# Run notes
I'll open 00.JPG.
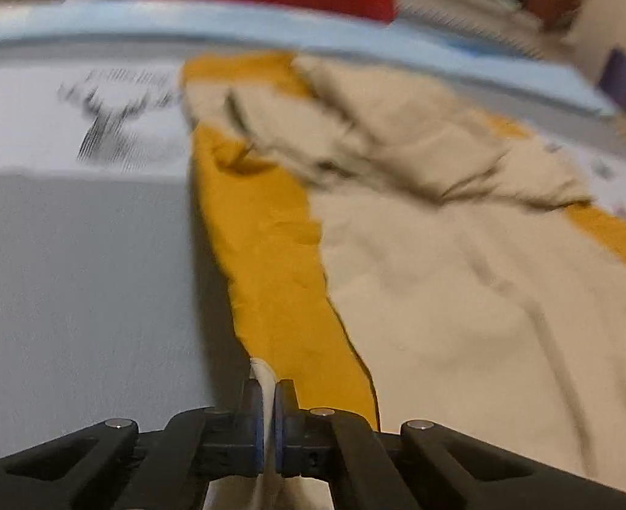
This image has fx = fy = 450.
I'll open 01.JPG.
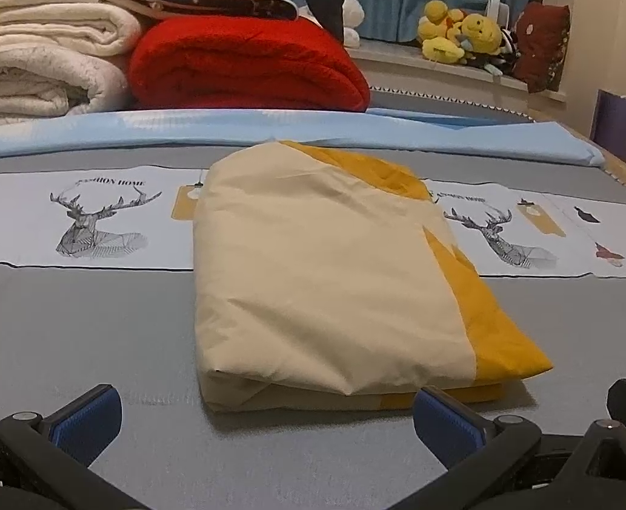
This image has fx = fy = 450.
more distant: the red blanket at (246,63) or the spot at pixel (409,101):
spot at pixel (409,101)
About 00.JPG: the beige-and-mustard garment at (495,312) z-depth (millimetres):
377
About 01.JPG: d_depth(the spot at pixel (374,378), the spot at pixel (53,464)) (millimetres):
272
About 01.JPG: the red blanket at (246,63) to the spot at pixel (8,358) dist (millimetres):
818
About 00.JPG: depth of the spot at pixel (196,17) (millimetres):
765
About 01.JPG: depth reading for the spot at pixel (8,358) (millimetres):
351
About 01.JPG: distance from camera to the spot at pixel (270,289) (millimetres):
368
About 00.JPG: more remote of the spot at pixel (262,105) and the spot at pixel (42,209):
spot at pixel (262,105)
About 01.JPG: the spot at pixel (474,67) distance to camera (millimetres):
1623
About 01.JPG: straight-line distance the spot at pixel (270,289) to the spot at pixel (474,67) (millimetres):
1634
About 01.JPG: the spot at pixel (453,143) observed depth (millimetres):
1058
